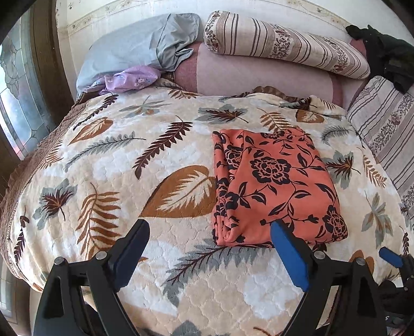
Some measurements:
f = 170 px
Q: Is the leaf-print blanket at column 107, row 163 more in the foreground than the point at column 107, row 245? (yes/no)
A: No
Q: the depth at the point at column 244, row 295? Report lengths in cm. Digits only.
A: 16.9
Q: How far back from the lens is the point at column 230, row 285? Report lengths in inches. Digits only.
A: 7.1
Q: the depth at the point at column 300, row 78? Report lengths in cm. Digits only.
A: 53.6
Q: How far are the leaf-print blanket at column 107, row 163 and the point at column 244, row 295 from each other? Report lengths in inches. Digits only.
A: 14.7
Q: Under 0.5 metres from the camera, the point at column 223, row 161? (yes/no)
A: Yes
